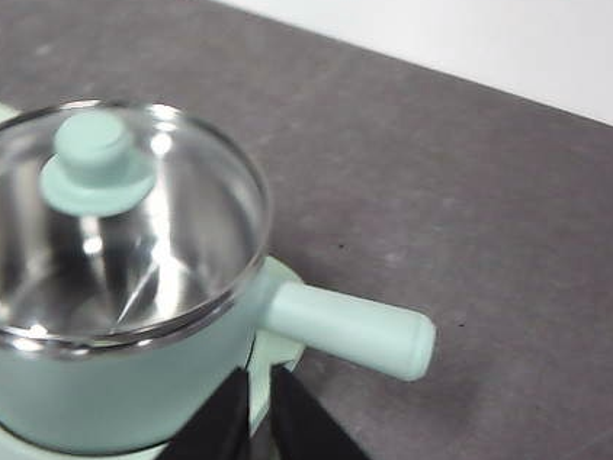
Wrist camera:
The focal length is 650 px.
pixel (x=587, y=192) camera range (meters): 0.589
pixel (x=343, y=409) → pixel (x=105, y=433) length (meters): 0.162
pixel (x=105, y=433) depth (from camera) (meters): 0.291
distance from camera to pixel (x=105, y=205) (meters): 0.275
camera depth of pixel (x=71, y=299) (meters): 0.338
3D dist pixel (x=587, y=192) to pixel (x=71, y=299) (meters): 0.449
viewer distance to pixel (x=221, y=108) (meters): 0.617
which nearer pixel (x=343, y=409) vs pixel (x=516, y=272): pixel (x=343, y=409)
